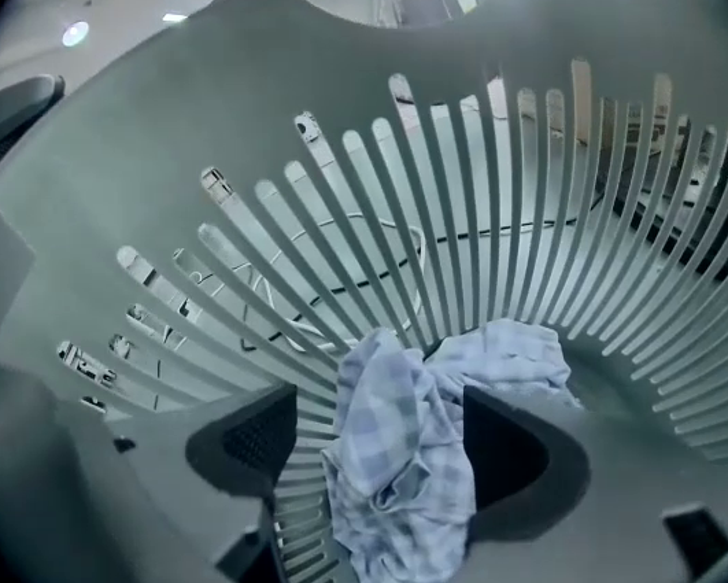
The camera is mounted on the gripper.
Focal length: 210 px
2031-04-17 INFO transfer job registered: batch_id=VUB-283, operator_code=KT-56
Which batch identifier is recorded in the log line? The recorded batch identifier is VUB-283.
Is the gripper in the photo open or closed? The gripper is open, with its two fingers apart.
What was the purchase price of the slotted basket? The price of the basket cannot be determined from the photo.
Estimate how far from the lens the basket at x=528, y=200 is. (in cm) 28.9cm.
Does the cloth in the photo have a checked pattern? Yes, it does.
